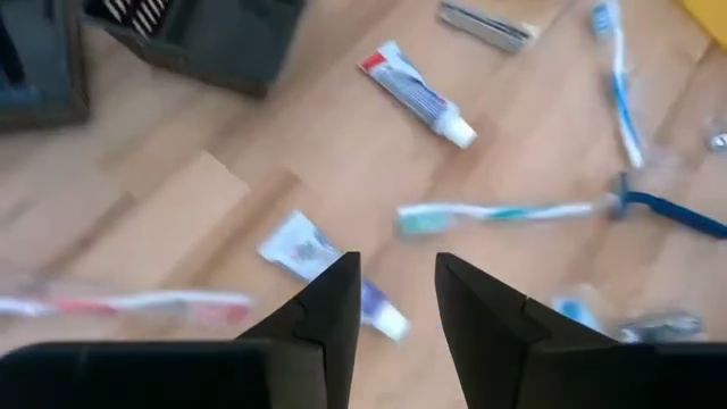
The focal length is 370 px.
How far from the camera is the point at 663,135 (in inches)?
12.93

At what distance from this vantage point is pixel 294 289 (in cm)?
23.5

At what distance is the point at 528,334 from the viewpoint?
0.198 ft

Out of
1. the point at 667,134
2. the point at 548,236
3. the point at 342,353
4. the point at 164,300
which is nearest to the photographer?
the point at 342,353

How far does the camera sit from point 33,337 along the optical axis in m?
0.202

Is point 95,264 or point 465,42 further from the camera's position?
point 465,42

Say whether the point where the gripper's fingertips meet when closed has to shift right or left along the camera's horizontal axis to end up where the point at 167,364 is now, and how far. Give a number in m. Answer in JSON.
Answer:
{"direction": "left", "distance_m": 0.029}

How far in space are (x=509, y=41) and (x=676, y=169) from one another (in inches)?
7.41

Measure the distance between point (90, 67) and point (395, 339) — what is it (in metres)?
0.267

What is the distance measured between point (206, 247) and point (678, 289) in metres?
0.361

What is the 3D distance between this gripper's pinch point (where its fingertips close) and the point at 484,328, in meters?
0.040

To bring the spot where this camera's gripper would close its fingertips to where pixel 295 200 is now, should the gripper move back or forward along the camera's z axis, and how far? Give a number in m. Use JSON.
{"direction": "forward", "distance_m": 0.139}

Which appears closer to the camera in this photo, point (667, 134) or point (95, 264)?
point (95, 264)

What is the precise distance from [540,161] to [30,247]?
13.81 inches

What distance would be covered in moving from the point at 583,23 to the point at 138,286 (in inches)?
16.65

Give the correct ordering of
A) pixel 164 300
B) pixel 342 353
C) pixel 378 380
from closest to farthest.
pixel 342 353, pixel 164 300, pixel 378 380

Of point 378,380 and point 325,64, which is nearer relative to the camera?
point 378,380

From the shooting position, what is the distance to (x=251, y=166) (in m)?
0.248

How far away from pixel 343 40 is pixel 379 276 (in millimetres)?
182

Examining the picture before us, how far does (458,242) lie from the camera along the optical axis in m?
0.265

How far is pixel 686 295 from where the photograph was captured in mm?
294

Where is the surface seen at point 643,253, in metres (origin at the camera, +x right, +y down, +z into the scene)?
(0.224, 0.037, 0.295)

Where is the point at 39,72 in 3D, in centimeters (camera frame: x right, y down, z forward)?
(-21.2, -8.8, 23.6)

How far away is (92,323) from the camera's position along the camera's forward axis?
20.8 centimetres

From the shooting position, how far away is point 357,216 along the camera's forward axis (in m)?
0.255

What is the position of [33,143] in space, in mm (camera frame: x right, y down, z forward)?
(-205, -40, 224)

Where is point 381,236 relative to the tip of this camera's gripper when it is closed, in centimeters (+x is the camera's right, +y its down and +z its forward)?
(0.0, 0.1, 14.5)
